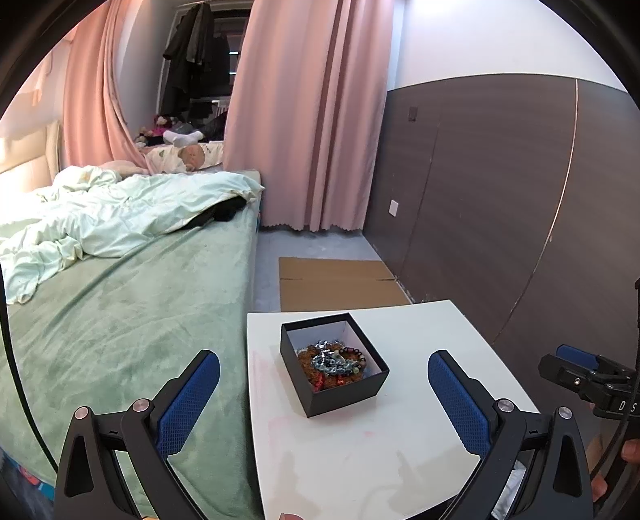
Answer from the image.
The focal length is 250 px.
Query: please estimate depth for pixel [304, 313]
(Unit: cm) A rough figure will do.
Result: 43 cm
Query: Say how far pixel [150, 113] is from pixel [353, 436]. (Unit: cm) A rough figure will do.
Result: 279 cm
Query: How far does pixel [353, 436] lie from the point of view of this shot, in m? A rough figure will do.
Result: 0.24 m
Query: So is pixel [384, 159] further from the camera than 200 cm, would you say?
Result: No
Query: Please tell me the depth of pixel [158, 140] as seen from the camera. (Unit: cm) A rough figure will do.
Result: 164 cm
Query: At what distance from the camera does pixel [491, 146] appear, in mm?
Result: 712 mm
